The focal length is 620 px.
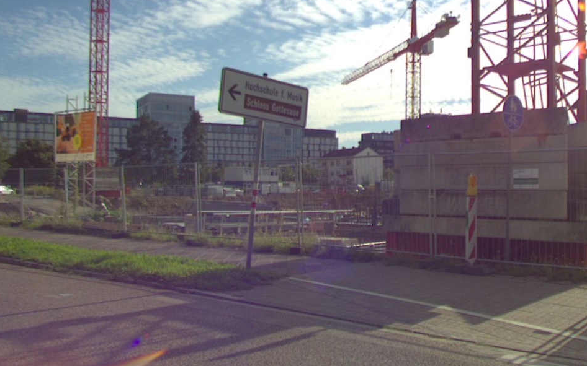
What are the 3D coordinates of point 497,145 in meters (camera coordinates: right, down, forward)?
(4.07, -0.73, 11.95)

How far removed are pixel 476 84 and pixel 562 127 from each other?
3.38 metres

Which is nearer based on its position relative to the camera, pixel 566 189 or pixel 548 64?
pixel 566 189

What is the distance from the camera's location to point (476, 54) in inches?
554

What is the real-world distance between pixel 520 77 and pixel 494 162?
12.3ft

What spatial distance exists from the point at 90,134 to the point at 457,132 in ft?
55.4

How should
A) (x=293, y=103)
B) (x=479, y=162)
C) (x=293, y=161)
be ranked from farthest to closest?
(x=293, y=161) → (x=479, y=162) → (x=293, y=103)

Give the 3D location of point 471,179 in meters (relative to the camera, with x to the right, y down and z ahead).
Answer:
(3.67, -0.07, 12.39)

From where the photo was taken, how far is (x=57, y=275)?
1163 cm

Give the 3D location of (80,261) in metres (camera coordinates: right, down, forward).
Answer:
(-4.00, 1.44, 12.34)

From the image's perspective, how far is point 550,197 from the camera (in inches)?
438

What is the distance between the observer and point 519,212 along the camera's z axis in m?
11.6

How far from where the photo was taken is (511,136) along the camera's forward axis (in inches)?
395

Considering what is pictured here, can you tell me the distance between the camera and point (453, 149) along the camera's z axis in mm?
12693

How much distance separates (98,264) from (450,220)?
691 cm

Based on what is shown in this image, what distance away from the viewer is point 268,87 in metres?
10.3

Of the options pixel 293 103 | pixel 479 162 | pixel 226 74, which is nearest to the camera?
pixel 226 74

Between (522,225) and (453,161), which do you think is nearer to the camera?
(522,225)

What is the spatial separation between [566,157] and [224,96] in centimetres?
623

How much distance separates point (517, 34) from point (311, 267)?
8.45m

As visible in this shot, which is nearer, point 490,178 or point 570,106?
point 490,178

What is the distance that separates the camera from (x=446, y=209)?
504 inches

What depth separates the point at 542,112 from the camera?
1123 centimetres
